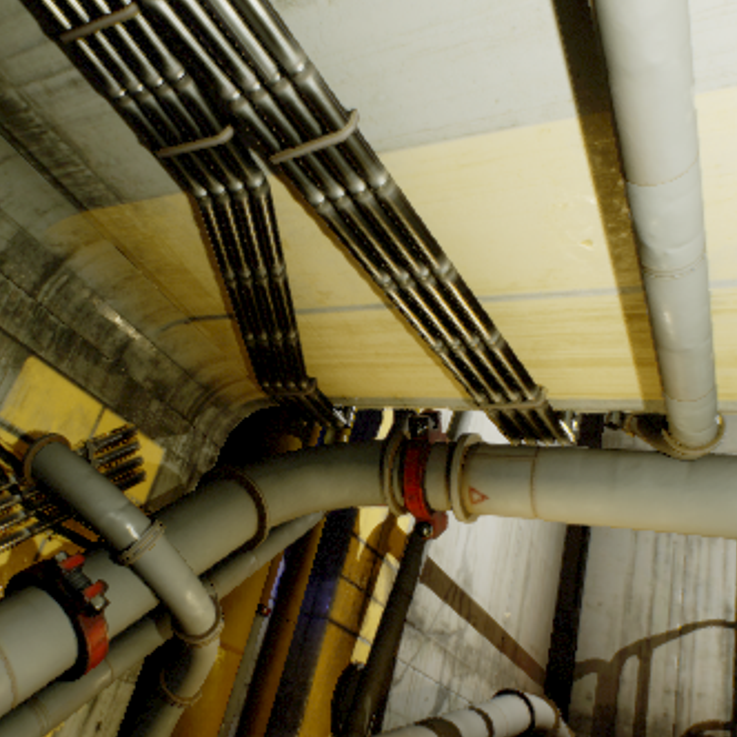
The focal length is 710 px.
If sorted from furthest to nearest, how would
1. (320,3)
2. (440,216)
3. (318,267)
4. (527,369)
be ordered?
(527,369)
(318,267)
(440,216)
(320,3)

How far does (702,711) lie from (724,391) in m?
12.3

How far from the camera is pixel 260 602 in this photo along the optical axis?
6.17 metres

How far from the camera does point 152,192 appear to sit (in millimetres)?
3678

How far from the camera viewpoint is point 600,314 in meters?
3.69

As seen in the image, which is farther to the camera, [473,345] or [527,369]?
[527,369]

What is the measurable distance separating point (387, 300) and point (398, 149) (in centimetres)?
111

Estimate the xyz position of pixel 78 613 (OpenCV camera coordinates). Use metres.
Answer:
(-1.47, 1.24, 3.42)

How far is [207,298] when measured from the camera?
4.47 metres

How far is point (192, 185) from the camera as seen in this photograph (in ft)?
11.1

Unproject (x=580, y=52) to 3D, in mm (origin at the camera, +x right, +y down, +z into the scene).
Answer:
(699, -1051, 2509)

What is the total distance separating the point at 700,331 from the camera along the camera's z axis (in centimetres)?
324

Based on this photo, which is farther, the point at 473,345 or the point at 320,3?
the point at 473,345

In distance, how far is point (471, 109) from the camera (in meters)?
2.80

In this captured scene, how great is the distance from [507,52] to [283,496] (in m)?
3.39

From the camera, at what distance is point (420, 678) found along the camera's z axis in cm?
912

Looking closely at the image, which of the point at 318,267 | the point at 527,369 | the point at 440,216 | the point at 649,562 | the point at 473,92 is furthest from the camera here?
the point at 649,562

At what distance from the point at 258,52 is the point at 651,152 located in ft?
4.59

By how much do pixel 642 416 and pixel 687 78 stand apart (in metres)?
2.76

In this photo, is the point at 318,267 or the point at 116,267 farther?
the point at 116,267

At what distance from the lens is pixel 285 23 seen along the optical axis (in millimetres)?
2656

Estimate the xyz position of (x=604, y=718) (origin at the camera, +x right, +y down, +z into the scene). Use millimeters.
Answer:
(4655, 6975, 14095)

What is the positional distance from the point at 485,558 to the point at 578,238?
8932mm
